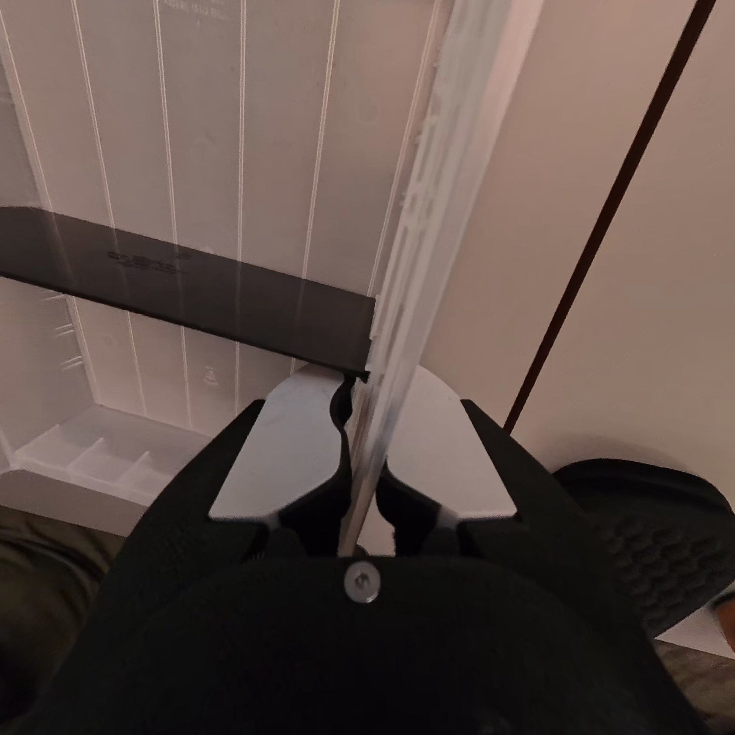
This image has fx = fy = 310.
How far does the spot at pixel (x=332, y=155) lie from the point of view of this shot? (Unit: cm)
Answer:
13.2 cm.
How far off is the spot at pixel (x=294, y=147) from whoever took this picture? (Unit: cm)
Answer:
13.3 cm.
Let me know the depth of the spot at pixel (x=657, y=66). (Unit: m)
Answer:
0.105 m.
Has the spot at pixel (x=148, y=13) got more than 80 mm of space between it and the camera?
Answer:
Yes.
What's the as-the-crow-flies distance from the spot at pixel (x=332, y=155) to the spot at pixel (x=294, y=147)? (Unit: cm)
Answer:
1.7 cm.
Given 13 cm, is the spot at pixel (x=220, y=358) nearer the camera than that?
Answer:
No.
